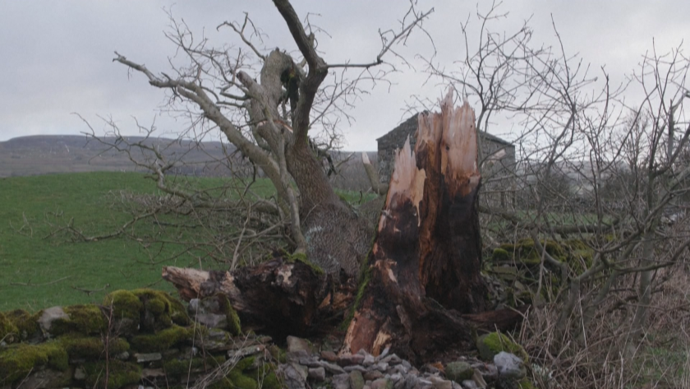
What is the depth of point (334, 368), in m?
4.281
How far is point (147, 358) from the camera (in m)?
3.609
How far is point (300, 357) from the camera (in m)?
4.438
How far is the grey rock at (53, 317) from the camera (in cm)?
343.6
